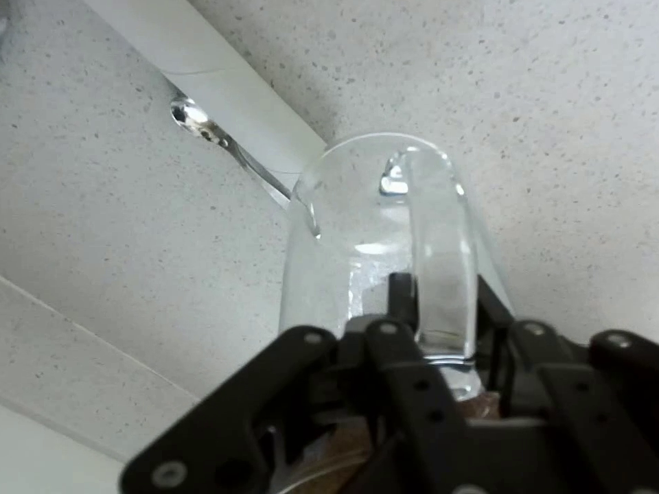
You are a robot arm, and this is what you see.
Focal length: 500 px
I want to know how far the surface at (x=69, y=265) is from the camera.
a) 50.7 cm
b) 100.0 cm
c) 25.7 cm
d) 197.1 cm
a) 50.7 cm
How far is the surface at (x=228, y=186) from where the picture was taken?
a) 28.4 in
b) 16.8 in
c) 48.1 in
b) 16.8 in
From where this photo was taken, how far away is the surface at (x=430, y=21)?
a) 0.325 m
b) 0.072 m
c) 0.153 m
a) 0.325 m
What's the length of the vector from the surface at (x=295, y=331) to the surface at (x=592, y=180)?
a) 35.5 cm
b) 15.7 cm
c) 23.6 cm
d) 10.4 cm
a) 35.5 cm
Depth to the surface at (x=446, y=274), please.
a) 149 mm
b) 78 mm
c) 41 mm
a) 149 mm
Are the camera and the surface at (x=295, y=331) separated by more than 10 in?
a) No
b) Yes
a) No
